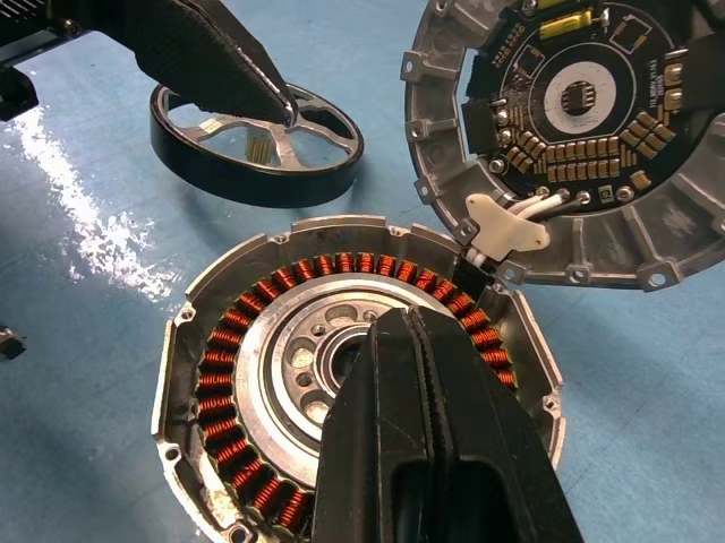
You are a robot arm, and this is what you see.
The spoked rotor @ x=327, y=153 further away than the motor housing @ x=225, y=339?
yes
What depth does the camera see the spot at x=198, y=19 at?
11 cm
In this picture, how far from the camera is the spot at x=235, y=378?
11 cm
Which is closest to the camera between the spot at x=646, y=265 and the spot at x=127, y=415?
the spot at x=646, y=265
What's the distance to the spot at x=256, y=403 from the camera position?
11 cm
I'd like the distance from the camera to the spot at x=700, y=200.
9 cm
